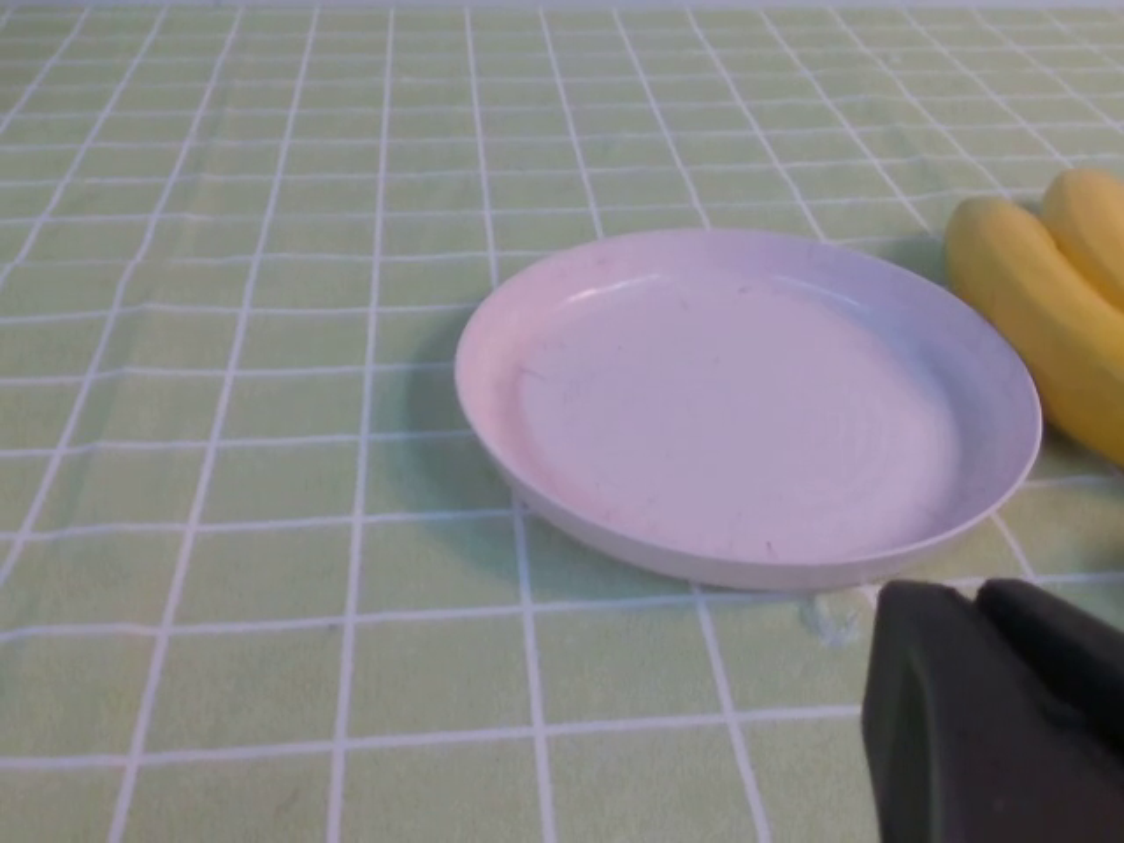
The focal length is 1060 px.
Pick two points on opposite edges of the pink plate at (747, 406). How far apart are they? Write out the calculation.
Physical size: about 18.2 cm
Edges: (455, 373), (1040, 446)
Size in pixels = sqrt((1040 - 455)^2 + (446 - 373)^2) = 590 px
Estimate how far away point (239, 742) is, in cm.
26.0
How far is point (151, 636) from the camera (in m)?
0.286
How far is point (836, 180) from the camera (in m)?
0.518
